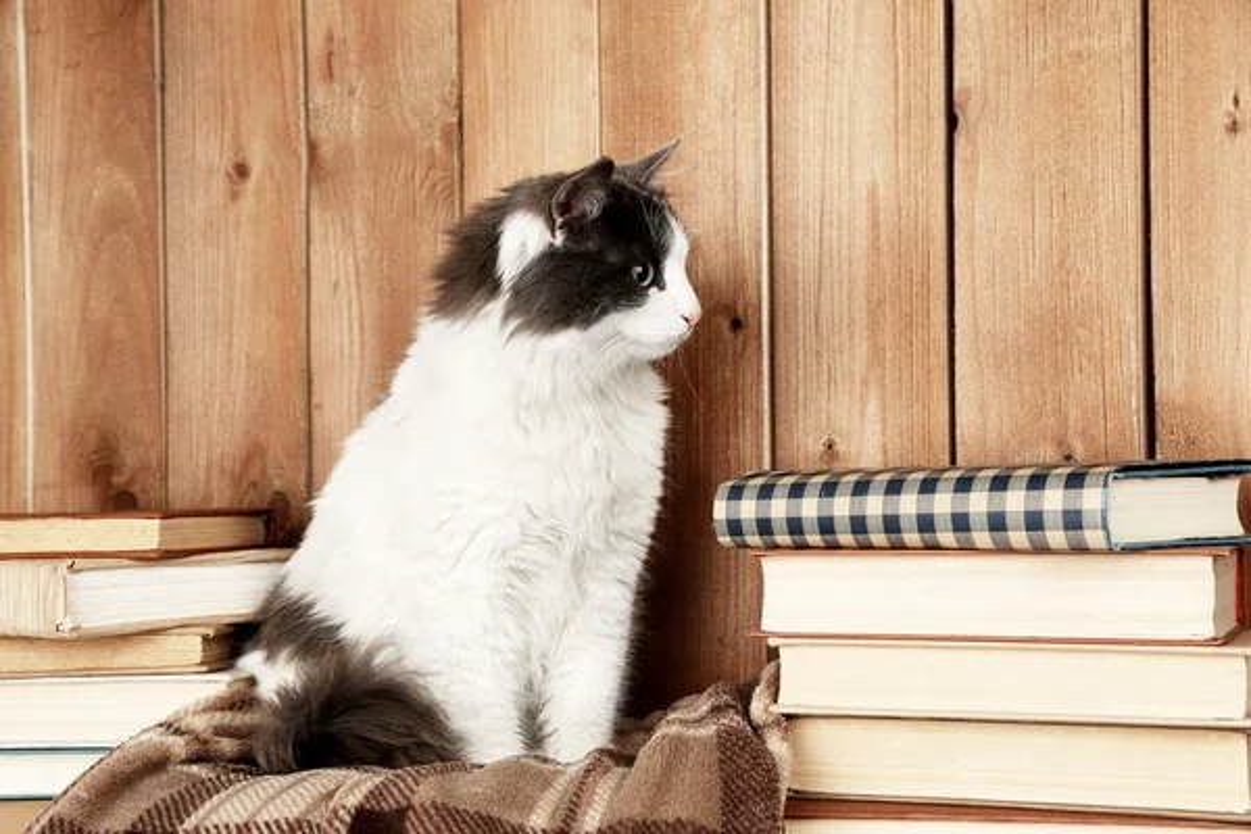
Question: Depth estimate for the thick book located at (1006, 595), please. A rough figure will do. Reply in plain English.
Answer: In camera coordinates, the thick book located at (1006, 595) has a depth of 87 centimetres.

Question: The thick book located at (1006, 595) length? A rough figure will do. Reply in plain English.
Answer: Judging from the image, the thick book located at (1006, 595) is about 20 centimetres long.

